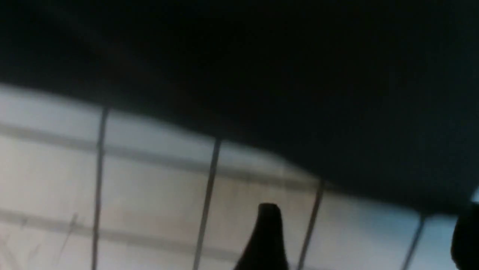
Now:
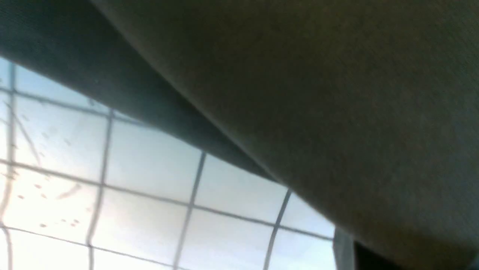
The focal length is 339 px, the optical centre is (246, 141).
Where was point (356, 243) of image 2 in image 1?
on the gripper
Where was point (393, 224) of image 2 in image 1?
on the gripper
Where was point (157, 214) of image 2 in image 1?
out of view
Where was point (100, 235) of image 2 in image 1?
out of view
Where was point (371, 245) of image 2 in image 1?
on the gripper
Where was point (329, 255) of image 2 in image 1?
out of view
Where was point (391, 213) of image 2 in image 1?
on the gripper
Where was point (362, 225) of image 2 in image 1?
on the gripper
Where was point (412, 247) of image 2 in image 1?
on the gripper
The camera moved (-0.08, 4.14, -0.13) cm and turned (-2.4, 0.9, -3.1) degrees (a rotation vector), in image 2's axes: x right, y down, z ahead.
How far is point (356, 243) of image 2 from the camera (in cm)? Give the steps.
Same point in image 1: it moves with the camera, so can't triangulate
Estimated depth ≈ 8.6 cm
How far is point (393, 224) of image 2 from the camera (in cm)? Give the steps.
Same point in image 1: it moves with the camera, so can't triangulate
Estimated depth ≈ 9.2 cm
